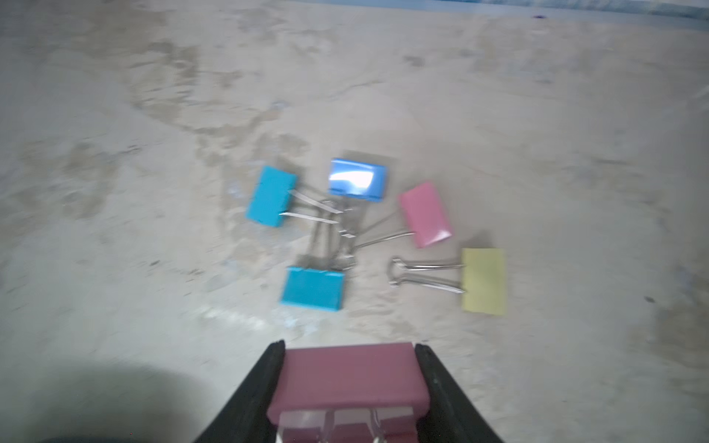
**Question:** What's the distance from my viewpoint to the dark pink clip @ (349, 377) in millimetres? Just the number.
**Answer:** 73

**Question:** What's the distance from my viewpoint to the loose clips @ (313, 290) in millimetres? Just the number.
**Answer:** 217

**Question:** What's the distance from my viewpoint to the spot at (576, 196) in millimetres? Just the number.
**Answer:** 237

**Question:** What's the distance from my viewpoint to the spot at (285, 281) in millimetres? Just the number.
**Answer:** 240

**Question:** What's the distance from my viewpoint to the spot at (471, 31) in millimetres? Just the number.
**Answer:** 289

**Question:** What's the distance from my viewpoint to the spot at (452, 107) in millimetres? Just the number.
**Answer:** 268

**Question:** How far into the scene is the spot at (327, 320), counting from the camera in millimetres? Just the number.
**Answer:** 229

